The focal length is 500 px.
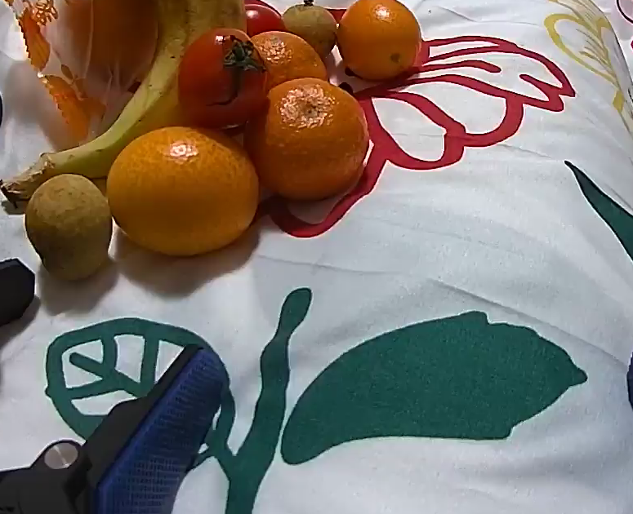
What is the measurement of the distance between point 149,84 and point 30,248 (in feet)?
0.213

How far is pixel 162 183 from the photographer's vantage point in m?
0.130

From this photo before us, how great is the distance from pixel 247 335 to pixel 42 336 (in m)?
0.062

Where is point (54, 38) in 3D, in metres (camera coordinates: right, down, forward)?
(-0.094, -0.069, 0.144)

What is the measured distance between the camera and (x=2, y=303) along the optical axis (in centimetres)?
12.0

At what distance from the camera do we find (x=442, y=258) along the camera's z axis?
0.412 feet

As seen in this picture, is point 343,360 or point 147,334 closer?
point 343,360

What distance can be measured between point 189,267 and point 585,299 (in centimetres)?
10.7

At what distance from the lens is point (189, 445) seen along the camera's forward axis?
0.311ft

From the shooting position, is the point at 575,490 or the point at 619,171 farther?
the point at 619,171

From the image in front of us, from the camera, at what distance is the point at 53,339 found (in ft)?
0.409

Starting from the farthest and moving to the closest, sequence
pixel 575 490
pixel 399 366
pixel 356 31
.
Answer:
1. pixel 356 31
2. pixel 399 366
3. pixel 575 490

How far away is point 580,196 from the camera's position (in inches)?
5.63

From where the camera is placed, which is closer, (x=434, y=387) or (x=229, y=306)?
(x=434, y=387)

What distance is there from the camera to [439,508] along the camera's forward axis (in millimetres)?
79

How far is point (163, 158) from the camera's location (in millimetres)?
131

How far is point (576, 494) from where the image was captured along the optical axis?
0.078m

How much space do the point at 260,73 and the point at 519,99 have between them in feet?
0.352

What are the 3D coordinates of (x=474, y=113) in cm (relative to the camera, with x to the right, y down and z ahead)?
(5.8, -5.3, 17.5)

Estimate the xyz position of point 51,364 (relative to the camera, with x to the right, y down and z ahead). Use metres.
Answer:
(-0.072, 0.030, 0.120)

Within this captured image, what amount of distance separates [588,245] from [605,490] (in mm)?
75

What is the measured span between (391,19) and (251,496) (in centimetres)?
18.5

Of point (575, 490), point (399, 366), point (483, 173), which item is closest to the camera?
point (575, 490)
